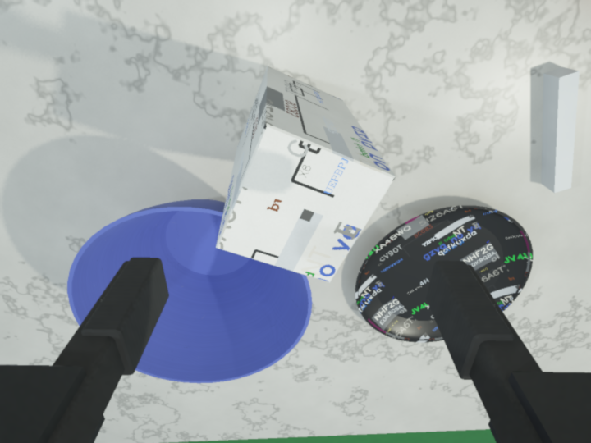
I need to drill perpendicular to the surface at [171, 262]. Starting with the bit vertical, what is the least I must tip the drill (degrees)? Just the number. 60
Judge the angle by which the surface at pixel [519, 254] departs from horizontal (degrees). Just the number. 28
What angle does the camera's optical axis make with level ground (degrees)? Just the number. 58
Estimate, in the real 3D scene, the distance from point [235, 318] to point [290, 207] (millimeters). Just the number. 187
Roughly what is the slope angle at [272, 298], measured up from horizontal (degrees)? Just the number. 63
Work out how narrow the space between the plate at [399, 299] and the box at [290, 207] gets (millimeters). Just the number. 84
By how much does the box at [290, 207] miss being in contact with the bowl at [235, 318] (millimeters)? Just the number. 9
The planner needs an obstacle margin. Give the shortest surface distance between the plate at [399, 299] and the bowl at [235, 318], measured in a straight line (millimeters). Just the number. 75
